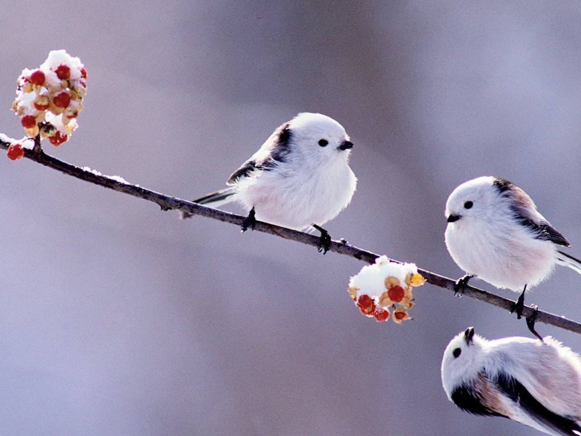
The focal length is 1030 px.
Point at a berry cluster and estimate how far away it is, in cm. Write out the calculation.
Position in the image: (49, 100)
Edges: (18, 158), (71, 55)
Size in pixels = sqrt((71 - 18)**2 + (158 - 55)**2) = 116 px
Real size ~ 4.0 cm
Depth = focal length * real size / size in pixels = 1030 * 4.0 / 116 = 35.5 cm
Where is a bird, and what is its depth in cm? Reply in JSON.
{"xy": [537, 393], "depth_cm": 46.0}
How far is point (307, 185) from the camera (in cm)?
52.6
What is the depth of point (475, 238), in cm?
48.4
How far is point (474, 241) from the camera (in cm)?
48.2
